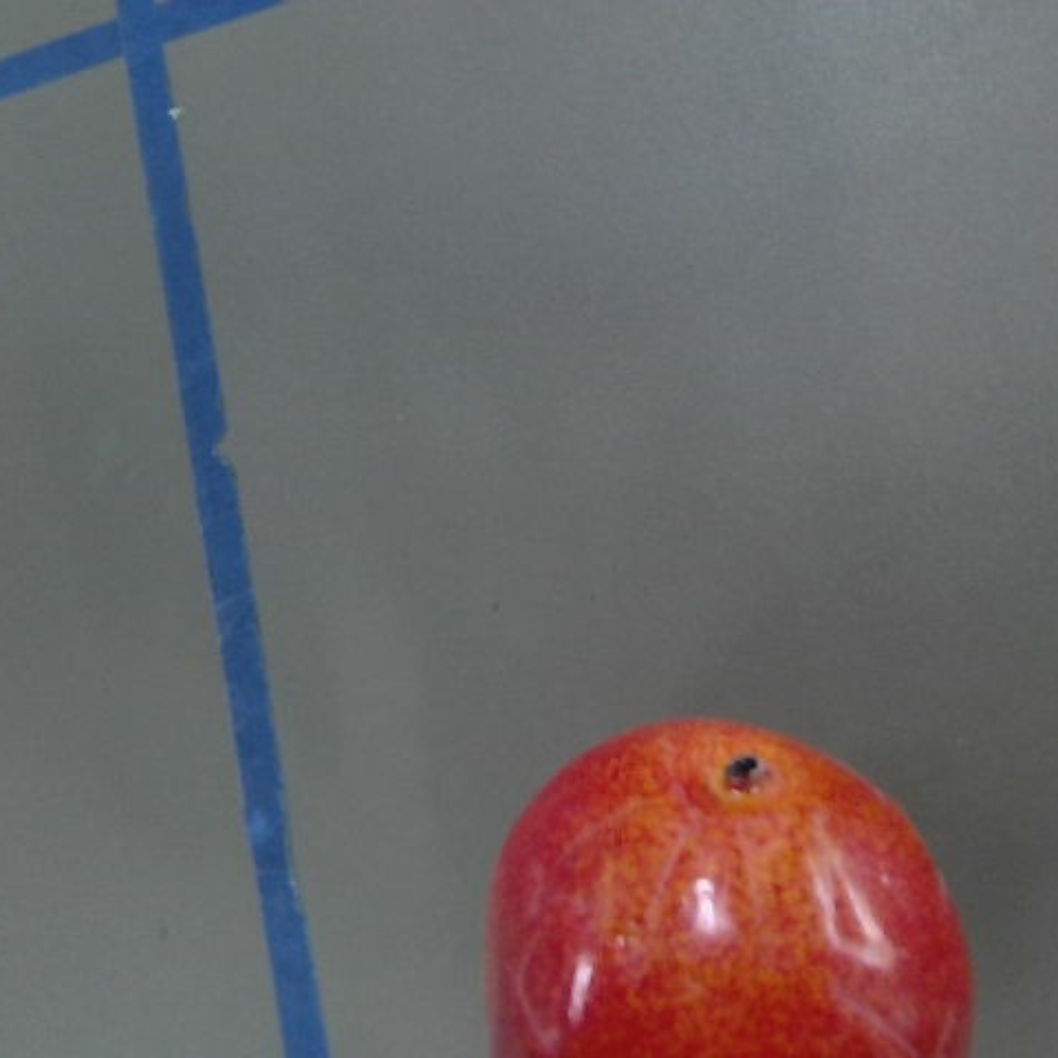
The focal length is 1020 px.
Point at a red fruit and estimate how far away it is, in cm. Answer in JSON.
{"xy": [708, 893], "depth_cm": 13.6}
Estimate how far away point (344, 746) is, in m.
0.220
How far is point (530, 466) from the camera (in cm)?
21.7
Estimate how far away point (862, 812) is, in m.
0.148
